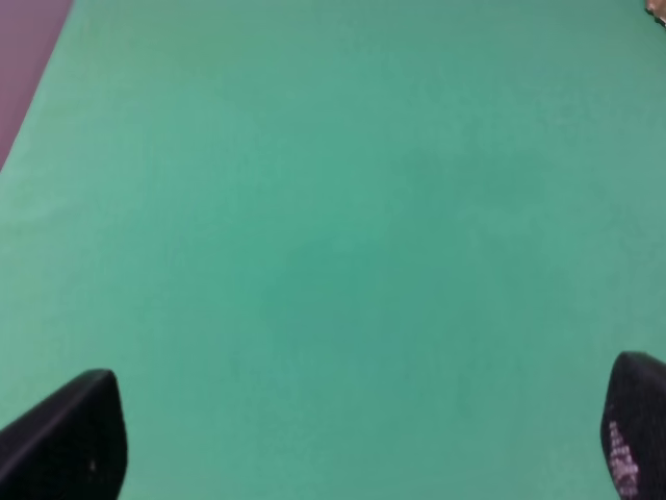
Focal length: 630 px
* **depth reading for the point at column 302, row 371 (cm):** 38
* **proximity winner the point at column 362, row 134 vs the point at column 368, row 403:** point at column 368, row 403
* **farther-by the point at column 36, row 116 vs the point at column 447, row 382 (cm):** 13
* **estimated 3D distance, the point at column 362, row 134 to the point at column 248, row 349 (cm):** 19
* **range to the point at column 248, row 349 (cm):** 39
